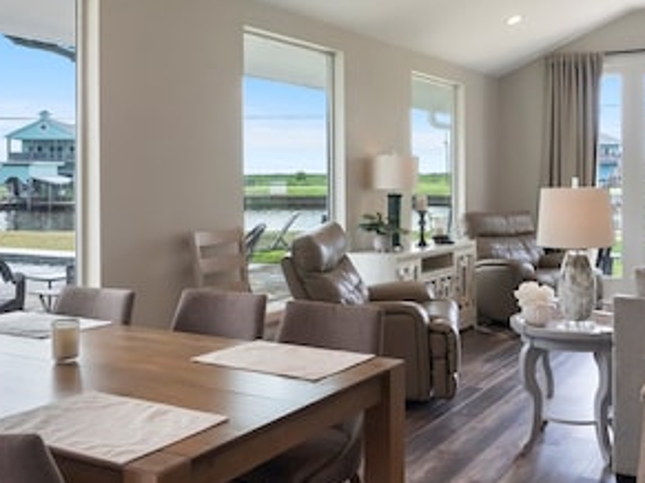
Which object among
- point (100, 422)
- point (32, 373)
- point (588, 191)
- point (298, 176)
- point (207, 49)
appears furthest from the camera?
point (298, 176)

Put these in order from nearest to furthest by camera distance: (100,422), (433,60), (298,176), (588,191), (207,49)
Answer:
(100,422) → (588,191) → (207,49) → (298,176) → (433,60)

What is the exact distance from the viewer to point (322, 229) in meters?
4.61

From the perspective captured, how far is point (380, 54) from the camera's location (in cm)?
596

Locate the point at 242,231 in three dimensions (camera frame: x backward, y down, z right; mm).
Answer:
(-4607, -69, -471)

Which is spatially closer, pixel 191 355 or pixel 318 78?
pixel 191 355

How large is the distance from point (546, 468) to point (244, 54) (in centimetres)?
302

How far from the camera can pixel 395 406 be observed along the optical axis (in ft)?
7.42

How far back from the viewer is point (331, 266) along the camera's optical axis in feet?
14.8

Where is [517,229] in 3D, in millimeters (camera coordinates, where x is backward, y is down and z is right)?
(-7211, -125, 1932)

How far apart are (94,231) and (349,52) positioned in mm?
2612

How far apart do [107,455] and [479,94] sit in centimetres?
662

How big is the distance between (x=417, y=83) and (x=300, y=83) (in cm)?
171

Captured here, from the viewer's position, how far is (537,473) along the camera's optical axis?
3299mm

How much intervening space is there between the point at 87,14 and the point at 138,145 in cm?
69

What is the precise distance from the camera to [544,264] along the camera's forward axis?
7.00 metres

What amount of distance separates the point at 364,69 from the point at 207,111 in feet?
6.01

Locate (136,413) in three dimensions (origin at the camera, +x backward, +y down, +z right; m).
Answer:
(-1.85, 0.40, -0.43)

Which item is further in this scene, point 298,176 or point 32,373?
point 298,176

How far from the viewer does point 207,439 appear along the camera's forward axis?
5.42 ft

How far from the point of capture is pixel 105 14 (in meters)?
3.75

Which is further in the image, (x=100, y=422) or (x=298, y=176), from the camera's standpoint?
(x=298, y=176)

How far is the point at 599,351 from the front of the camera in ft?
10.7
